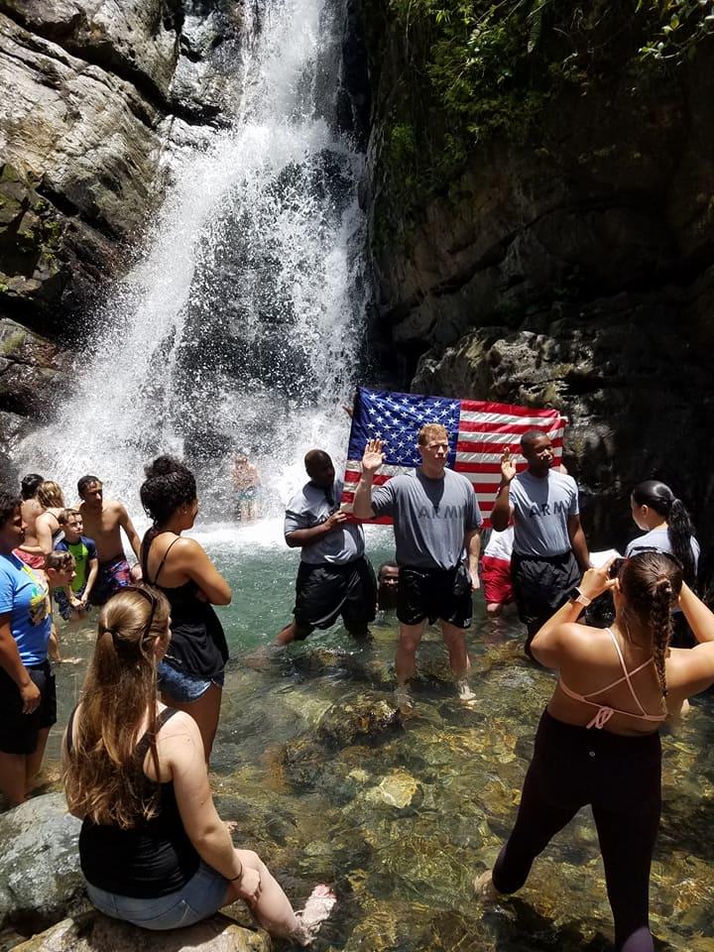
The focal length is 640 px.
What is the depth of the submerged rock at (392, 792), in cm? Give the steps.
Endpoints: (366, 792), (418, 791)
Physical size: about 32.9 cm
Size in the image = sqrt((418 - 366)^2 + (792 - 791)^2) = 52 px
Depth = focal length * physical size / size in the image = 640 * 32.9 / 52 = 404.9 cm
